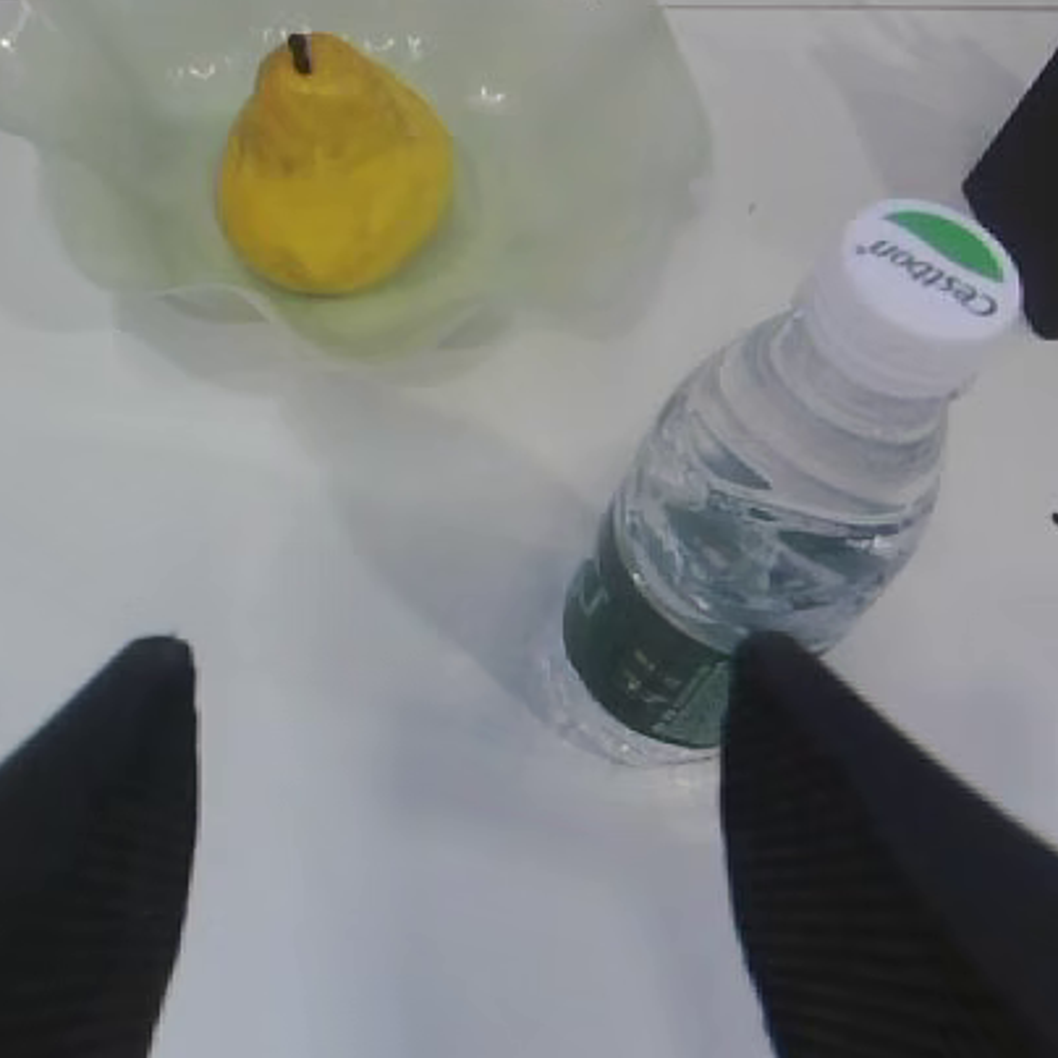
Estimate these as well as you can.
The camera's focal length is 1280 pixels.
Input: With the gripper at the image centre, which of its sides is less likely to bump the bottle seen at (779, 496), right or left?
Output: left
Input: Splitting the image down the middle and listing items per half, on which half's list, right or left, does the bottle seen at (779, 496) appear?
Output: right
